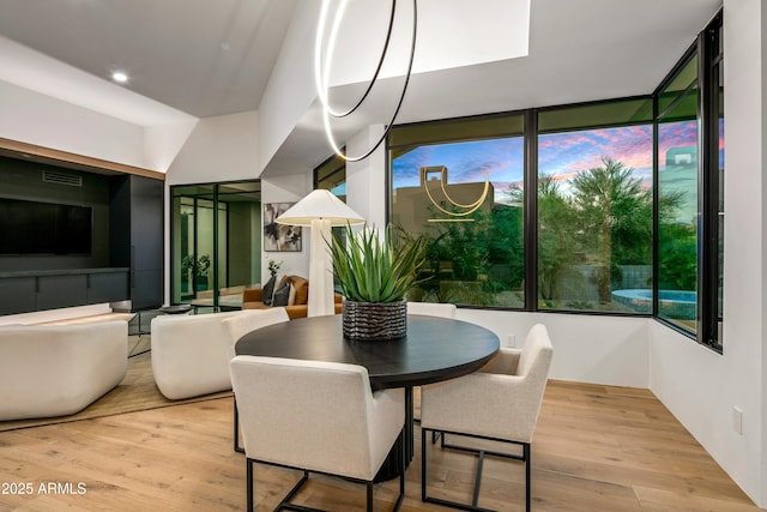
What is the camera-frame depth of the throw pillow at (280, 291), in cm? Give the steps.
Edges: (285, 280), (282, 306)
Physical span parallel to the image plane: about 33.4 cm
Span in the image = sqrt((285 - 282)^2 + (306 - 280)^2) = 26 px
Focal length: about 390 px
Depth = focal length * physical span / span in the image = 390 * 33.4 / 26 = 501.0 cm
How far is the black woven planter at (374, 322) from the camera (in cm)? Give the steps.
Edges: (342, 320), (406, 320)
Physical span parallel to the image plane: about 32.2 cm
Span in the image = 406 - 342 = 64 px
Depth = focal length * physical span / span in the image = 390 * 32.2 / 64 = 196.2 cm
